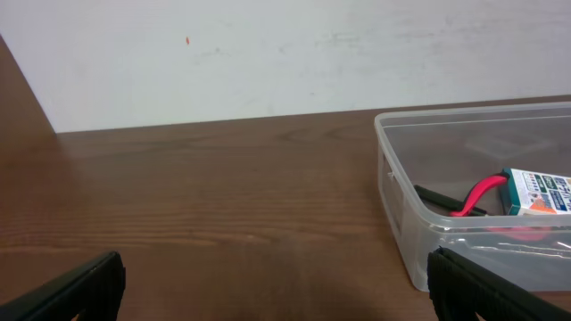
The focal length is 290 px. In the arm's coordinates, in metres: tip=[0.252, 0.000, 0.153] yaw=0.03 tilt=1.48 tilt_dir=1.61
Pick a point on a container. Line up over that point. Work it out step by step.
Container: pixel (449, 146)
Going straight down, the gripper lands: below the picture
Offset right in the picture: about 0.201 m
Offset up in the picture: about 0.264 m
Picture right, in the arm's axes = (cos(yaw), sin(yaw)) = (cos(0.03), sin(0.03)) = (1.000, 0.030)
Picture up, in the arm's axes = (-sin(yaw), cos(yaw)) = (-0.030, 1.000)
Move = offset right * picture right + offset up * picture up = 0.201 * (1.000, 0.030) + 0.264 * (-0.030, 1.000) = (0.193, 0.270) m
Target = tip + move = (0.252, 0.000) + (0.193, 0.270) = (0.445, 0.270) m
Distance to move = sqrt(0.193^2 + 0.270^2) = 0.332 m
Lined up already (within 0.02 m)? 0.332 >= 0.02, so no
